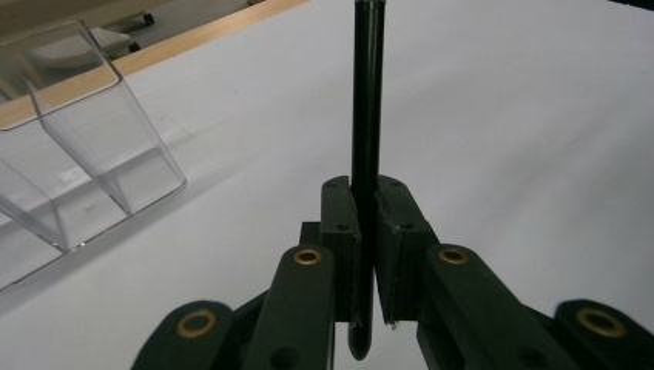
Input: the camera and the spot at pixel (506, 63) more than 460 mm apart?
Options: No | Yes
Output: No
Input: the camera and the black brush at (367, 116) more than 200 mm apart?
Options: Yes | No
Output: No
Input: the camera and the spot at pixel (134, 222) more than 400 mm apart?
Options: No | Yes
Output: No
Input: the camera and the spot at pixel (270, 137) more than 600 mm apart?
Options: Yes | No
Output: No
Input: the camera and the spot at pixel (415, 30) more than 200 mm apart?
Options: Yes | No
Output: Yes
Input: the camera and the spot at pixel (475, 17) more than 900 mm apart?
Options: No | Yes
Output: No
